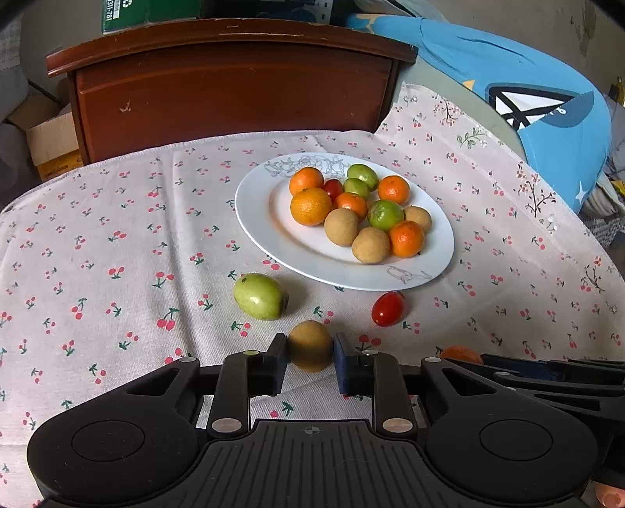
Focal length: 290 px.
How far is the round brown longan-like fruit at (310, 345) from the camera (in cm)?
15.1
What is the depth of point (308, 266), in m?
0.200
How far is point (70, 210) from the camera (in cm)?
22.4
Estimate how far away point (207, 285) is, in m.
0.193
